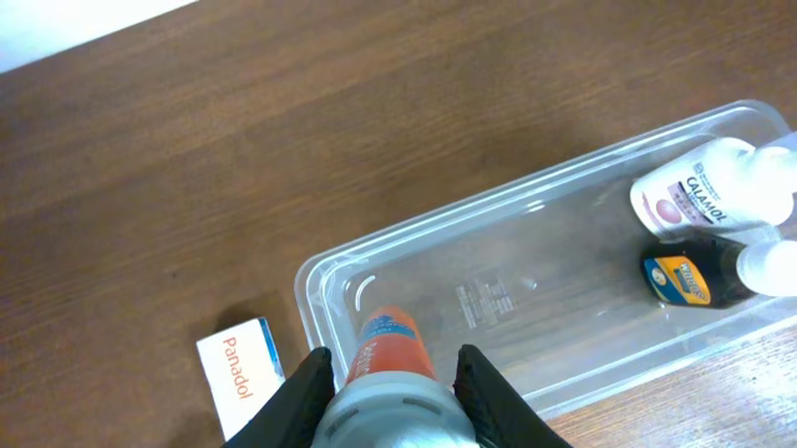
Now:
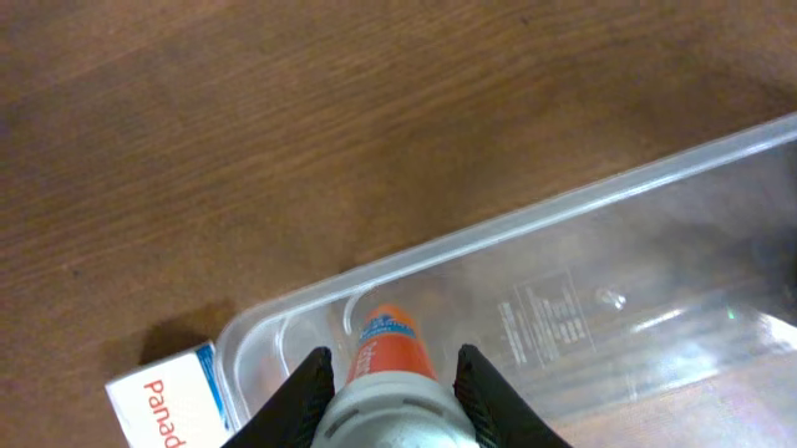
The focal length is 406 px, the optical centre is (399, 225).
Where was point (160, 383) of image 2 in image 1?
[233, 339]
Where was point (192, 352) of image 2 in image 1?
[255, 319]
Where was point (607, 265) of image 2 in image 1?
[524, 262]
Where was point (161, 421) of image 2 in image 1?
[232, 365]
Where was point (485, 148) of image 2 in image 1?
[444, 191]
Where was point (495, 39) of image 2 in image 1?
[448, 128]
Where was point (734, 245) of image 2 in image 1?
[602, 248]
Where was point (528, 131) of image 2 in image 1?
[470, 181]
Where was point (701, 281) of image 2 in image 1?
[584, 272]
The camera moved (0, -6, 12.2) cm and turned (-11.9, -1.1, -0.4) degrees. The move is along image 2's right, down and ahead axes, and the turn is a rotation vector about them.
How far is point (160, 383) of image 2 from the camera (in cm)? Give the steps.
Match in image 1: (233, 339)
Lens distortion: small
Without the rotation = (233, 339) rotated by (11.9, 1.1, 0.4) degrees = (247, 250)
Parallax in y = 250 - 383 = -133 px
Pixels from centre = 250 - 225 = 25 px
Depth = (focal length * move down - pixels from centre * move ahead) / parallax = (406 * (-6) - 25 * 12.2) / (-133) = (-2436 - 305) / (-133) = -2741 / (-133) = 20.6 cm
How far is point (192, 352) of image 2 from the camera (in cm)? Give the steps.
Match in image 1: (255, 319)
Lens distortion: small
Without the rotation = (255, 319) rotated by (11.9, 1.1, 0.4) degrees = (267, 232)
Parallax in y = 232 - 352 = -120 px
Pixels from centre = 232 - 225 = 7 px
Depth = (focal length * move down - pixels from centre * move ahead) / parallax = (406 * (-6) - 7 * 12.2) / (-120) = (-2436 - 85.4) / (-120) = -2521.4 / (-120) = 21.0 cm
